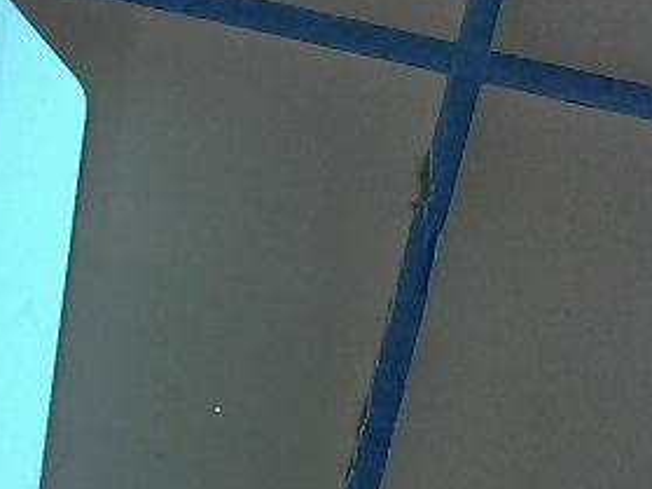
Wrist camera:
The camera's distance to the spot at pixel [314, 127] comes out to 33.4 centimeters.
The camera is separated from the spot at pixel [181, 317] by 33.4 centimeters.
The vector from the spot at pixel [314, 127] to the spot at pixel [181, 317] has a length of 7.2 centimeters.
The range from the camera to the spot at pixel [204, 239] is 33.5 centimeters.
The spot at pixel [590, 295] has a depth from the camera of 32.4 centimeters.
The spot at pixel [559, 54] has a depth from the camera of 33.0 centimeters.
